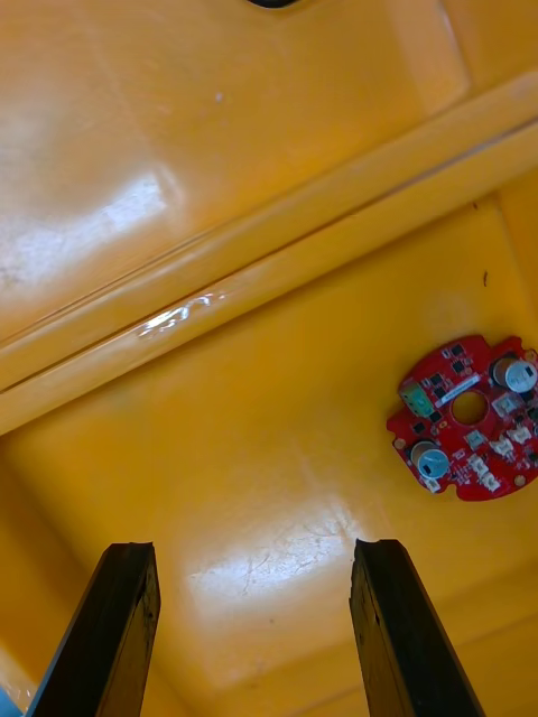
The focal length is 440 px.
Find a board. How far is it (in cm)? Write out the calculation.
Location: (465, 418)
Edges: (462, 338), (462, 499)
Apparent size = 499 − 338 = 161 px
Actual size ≈ 9.0 cm
Distance from the camera = focal length × actual size / apparent size = 440 × 9.0 / 161 = 24.6 cm
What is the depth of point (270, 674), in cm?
28.9
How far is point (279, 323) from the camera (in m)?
0.234
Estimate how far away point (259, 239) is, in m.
0.161
